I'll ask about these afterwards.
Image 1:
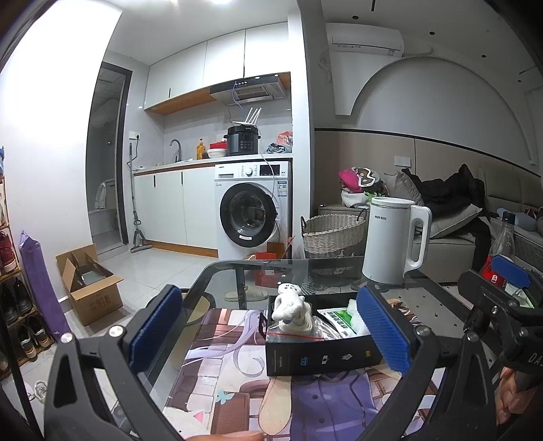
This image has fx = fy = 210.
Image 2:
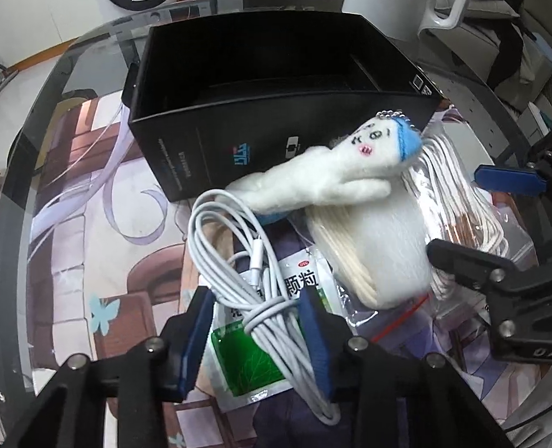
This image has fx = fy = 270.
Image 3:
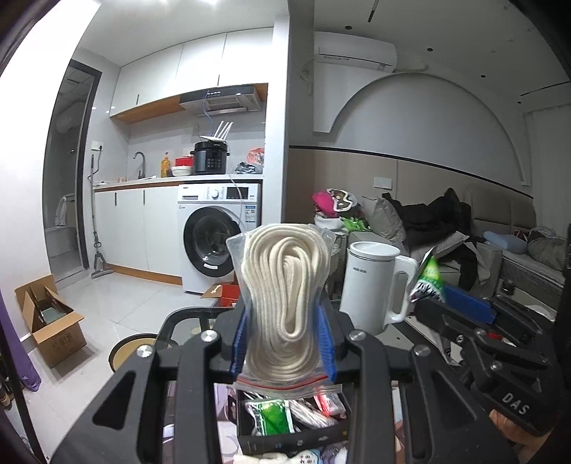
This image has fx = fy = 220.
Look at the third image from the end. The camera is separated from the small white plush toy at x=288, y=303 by 0.9 feet.
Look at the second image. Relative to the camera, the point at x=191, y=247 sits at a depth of 0.4 feet.
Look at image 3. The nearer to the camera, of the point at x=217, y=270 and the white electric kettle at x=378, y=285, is the white electric kettle at x=378, y=285.
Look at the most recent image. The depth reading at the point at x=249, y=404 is 0.8 feet.
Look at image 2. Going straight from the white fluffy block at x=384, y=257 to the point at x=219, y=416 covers 0.4 feet.
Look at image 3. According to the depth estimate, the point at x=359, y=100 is 5.7 feet from the camera.
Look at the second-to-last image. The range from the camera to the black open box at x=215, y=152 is 0.4 feet.
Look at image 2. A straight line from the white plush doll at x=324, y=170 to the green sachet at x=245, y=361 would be 0.3 feet long.
